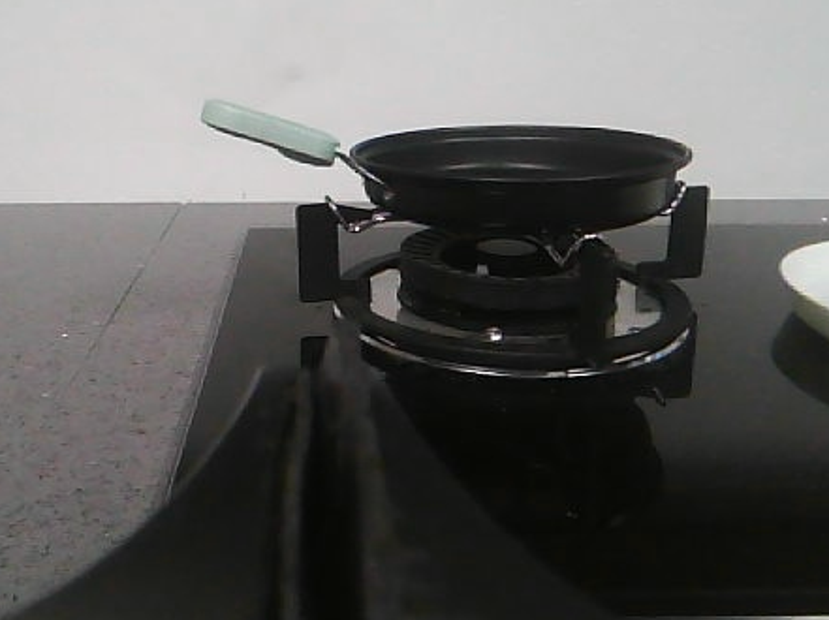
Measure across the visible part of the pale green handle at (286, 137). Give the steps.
Physical size ≈ 6.0 cm
Endpoints: (204, 110), (336, 154)
Size in pixels = √((336 - 204)² + (154 - 110)²) = 139 px
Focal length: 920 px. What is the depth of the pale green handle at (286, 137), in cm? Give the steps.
Distance from the camera = focal length · physical size / size in pixels = 920 · 6.0 / 139 = 39.7 cm
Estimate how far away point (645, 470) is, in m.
0.329
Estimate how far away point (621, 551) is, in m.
0.284
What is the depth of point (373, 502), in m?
0.087
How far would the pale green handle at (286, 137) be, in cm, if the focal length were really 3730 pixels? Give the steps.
Distance from the camera = focal length · physical size / size in pixels = 3730 · 6.0 / 139 = 161.0 cm
